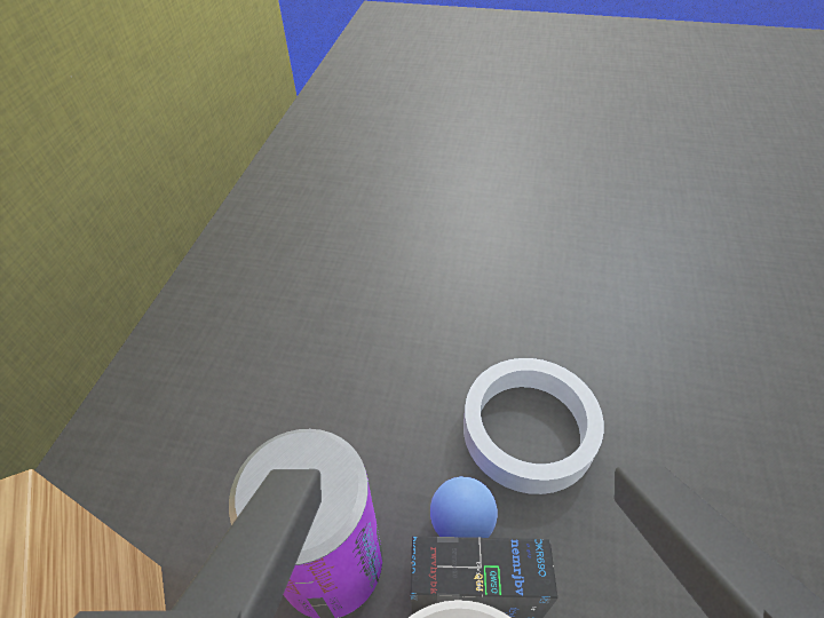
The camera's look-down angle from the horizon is 49°.
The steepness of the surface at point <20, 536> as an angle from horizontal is 2°.
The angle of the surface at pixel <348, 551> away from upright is 0°.
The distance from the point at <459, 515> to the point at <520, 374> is 13.0 cm.
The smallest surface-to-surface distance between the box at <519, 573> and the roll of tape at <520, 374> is 4.7 cm.
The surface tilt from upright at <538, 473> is 89°.
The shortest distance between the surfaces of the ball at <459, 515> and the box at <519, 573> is 0.4 cm.
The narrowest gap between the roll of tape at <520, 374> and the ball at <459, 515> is 1.7 cm.
